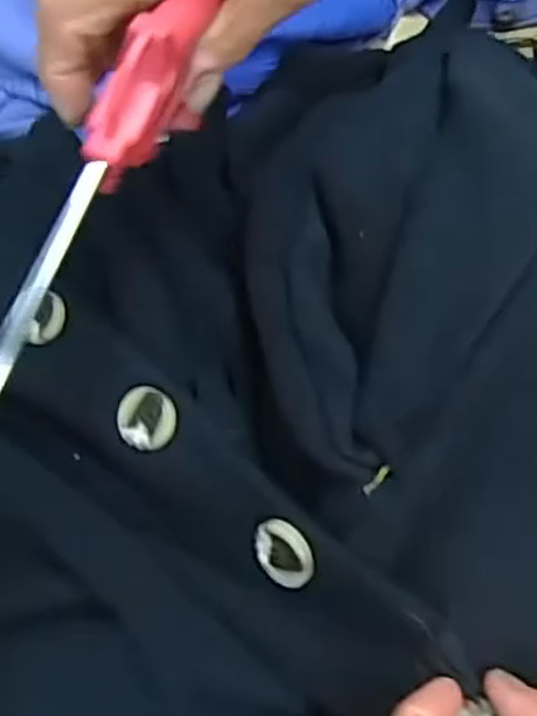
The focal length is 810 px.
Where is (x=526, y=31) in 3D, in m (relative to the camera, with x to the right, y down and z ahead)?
(0.191, -0.243, 0.597)

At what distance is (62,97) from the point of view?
0.284 metres

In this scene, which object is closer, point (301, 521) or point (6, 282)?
point (301, 521)

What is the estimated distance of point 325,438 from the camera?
31.6 cm

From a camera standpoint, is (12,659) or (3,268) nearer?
(12,659)

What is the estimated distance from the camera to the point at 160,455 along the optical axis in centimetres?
35.2

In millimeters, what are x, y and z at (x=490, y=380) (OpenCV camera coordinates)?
(79, 8, 294)

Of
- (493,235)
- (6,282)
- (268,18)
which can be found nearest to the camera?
(268,18)

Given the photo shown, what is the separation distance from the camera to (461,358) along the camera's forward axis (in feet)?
0.961

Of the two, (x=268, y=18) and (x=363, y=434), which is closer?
(x=268, y=18)

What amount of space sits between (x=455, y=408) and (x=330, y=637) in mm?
94

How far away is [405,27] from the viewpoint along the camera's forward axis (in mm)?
600

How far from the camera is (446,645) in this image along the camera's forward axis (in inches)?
11.68

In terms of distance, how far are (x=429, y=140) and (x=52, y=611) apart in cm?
24.2

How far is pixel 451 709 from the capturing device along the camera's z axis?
279 mm

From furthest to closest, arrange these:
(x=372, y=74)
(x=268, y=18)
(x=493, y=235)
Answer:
(x=372, y=74) → (x=493, y=235) → (x=268, y=18)

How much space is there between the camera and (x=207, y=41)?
0.918 feet

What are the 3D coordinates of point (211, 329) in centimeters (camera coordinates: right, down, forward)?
(-2.8, -1.4, 39.2)

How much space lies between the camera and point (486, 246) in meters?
0.301

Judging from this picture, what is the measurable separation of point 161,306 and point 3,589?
0.142 metres

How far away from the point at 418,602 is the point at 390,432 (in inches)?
2.40

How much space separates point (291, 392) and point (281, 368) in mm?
12

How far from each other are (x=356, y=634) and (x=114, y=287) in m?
0.186
